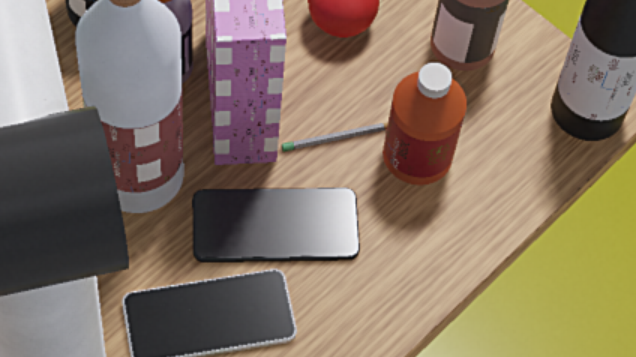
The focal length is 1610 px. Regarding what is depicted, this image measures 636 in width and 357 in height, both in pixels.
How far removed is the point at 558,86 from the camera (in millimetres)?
1591

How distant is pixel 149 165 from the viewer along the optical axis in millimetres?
1468

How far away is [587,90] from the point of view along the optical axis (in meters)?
1.542

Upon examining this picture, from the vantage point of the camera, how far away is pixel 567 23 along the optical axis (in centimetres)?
278.4

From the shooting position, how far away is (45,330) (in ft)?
3.010

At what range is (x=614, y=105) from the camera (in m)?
1.556

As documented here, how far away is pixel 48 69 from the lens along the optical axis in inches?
34.49

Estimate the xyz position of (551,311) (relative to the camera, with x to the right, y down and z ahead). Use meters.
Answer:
(0.363, 0.207, 2.510)

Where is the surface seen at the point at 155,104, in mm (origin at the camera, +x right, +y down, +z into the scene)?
(-139, -64, 1384)

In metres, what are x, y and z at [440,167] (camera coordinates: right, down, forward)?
(0.118, -0.011, 1.554)

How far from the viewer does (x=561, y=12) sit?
2.794 m

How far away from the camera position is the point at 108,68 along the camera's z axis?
4.379ft
